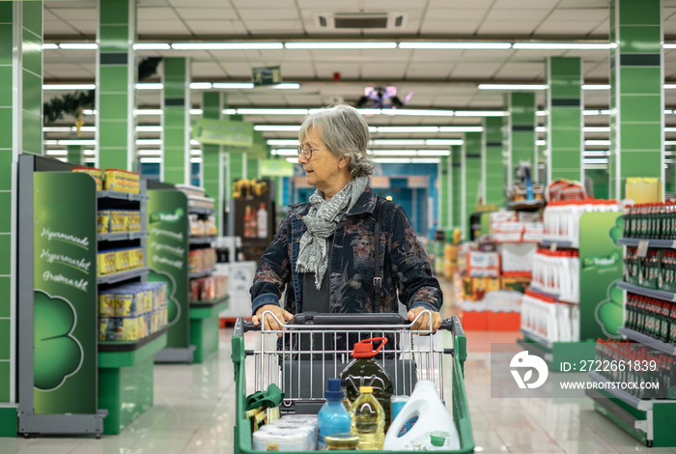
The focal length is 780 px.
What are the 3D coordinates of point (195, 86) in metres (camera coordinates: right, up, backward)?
(-2.75, 2.72, -15.09)

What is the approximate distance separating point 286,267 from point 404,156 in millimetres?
29501

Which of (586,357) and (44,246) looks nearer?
(44,246)

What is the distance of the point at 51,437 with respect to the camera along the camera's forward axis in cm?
542

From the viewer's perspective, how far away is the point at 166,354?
843 centimetres

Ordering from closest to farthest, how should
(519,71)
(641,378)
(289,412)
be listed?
(289,412) < (641,378) < (519,71)

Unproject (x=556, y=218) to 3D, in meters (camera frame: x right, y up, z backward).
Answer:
(2.30, 0.09, -8.21)

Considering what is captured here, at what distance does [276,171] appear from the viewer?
22.9m

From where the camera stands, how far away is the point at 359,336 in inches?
89.2

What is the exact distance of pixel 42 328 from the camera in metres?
5.39

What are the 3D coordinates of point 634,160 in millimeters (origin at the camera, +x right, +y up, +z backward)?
(3460, 771, -9094)

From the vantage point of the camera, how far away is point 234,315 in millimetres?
11438

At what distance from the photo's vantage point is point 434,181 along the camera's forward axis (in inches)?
1478

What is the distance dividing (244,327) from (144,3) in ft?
26.6

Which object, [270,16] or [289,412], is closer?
[289,412]

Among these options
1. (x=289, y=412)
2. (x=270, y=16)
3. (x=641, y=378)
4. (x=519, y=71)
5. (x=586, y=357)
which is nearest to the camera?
(x=289, y=412)

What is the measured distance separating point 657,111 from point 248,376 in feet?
18.4

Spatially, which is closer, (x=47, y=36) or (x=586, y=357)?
(x=586, y=357)

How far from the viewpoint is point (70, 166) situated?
577cm

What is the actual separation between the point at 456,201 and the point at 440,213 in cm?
394

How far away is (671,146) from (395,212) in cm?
2555

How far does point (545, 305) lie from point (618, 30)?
350 centimetres

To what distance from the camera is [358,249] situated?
249 cm
